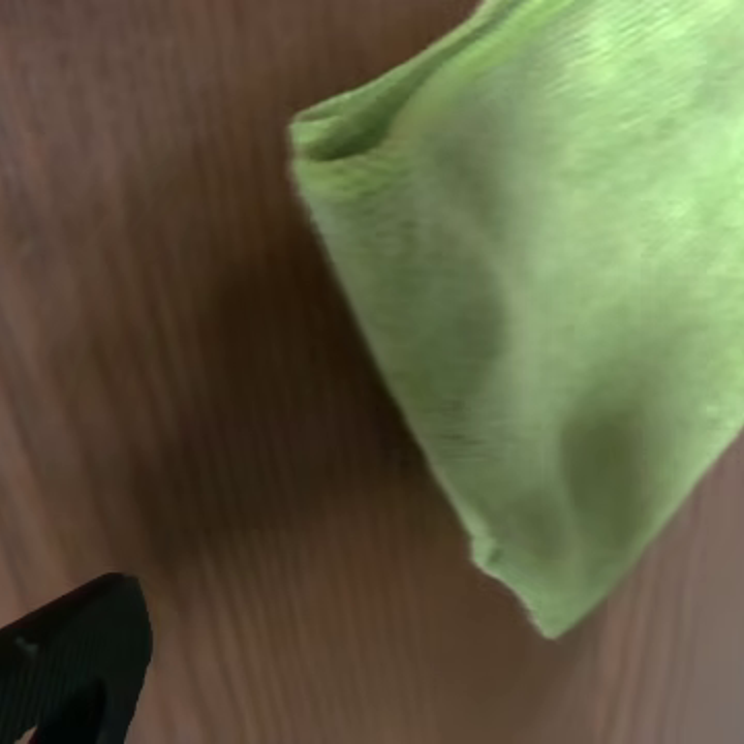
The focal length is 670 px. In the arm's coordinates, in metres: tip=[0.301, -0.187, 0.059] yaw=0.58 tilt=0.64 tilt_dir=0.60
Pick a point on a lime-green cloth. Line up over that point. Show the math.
Lime-green cloth: at (592, 261)
Where the gripper would land: (248, 414)
Offset right in the image ≈ 0.087 m
Offset up in the image ≈ 0.024 m
Image right, in the arm's axes = (cos(yaw), sin(yaw)) = (cos(0.58), sin(0.58)) = (0.836, 0.548)
Image up, in the arm's axes = (-sin(yaw), cos(yaw)) = (-0.548, 0.836)
Move = offset right × image right + offset up × image up = 0.087 × (0.836, 0.548) + 0.024 × (-0.548, 0.836) = (0.060, 0.068) m
Goal = tip + move = (0.301, -0.187) + (0.060, 0.068) = (0.361, -0.119) m
Distance to move = √(0.060² + 0.068²) = 0.091 m
Lined up to begin with (within 0.02 m)? 0.091 ≥ 0.02, so no
